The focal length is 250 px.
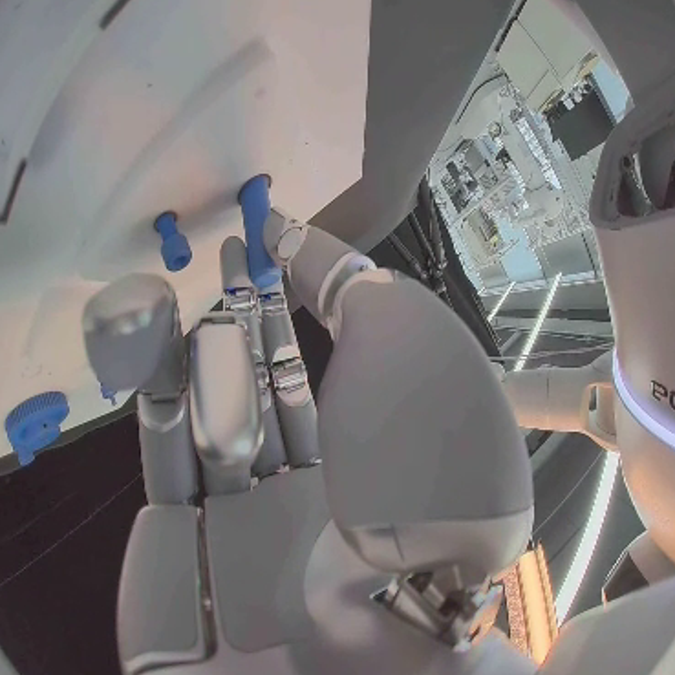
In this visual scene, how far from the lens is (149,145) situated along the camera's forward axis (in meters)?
0.060

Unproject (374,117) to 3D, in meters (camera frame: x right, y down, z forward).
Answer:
(0.026, -0.122, 0.144)

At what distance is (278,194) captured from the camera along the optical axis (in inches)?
5.83

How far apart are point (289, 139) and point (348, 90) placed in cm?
3.9

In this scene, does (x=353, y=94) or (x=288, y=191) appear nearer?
(x=353, y=94)

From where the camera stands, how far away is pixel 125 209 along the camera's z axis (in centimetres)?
7.2

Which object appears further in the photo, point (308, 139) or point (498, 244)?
point (498, 244)

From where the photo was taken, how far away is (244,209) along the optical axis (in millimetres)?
115

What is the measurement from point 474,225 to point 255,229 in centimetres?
378.5

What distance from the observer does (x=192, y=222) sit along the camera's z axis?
0.357 feet

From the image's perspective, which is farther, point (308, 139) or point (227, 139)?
point (308, 139)

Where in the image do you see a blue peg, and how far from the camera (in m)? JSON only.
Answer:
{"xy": [253, 231], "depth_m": 0.115}

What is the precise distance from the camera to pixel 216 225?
12.7cm

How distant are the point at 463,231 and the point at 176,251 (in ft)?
12.572

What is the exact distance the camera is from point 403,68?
0.113 metres

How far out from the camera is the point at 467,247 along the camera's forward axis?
3252 mm

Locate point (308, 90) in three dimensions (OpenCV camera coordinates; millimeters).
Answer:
(-13, -91, 91)

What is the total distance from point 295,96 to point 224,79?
3.8cm
